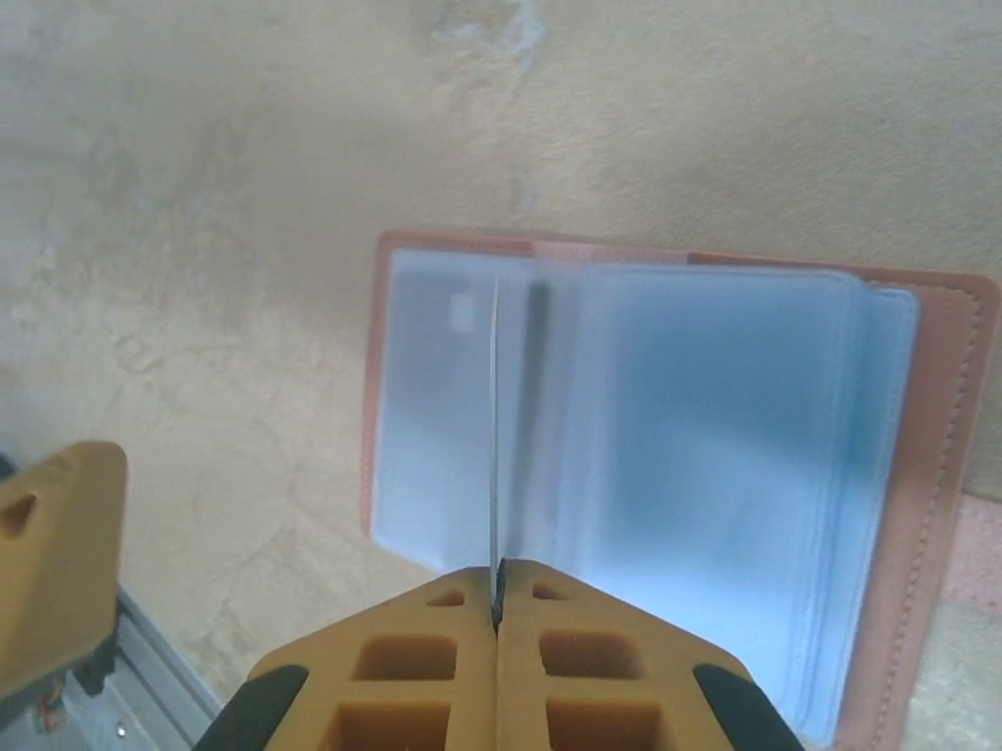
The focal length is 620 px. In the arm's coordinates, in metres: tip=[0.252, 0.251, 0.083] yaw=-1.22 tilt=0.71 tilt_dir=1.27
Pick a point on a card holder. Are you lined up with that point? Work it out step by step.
Card holder: pixel (951, 471)
Going straight down, the gripper lands at: (652, 502)
Error right in the picture ≈ 0.057 m
Error up in the picture ≈ 0.012 m
Picture right, in the arm's axes = (cos(yaw), sin(yaw)) = (cos(-1.22), sin(-1.22)) = (0.344, -0.939)
Picture up, in the arm's axes = (-sin(yaw), cos(yaw)) = (0.939, 0.344)
Move = error right × picture right + error up × picture up = 0.057 × (0.344, -0.939) + 0.012 × (0.939, 0.344) = (0.031, -0.049) m
Goal = tip + move = (0.252, 0.251) + (0.031, -0.049) = (0.283, 0.202) m
Length of the move = √(0.031² + (-0.049)²) = 0.058 m
Lined up (within 0.02 m)? 0.058 ≥ 0.02, so no
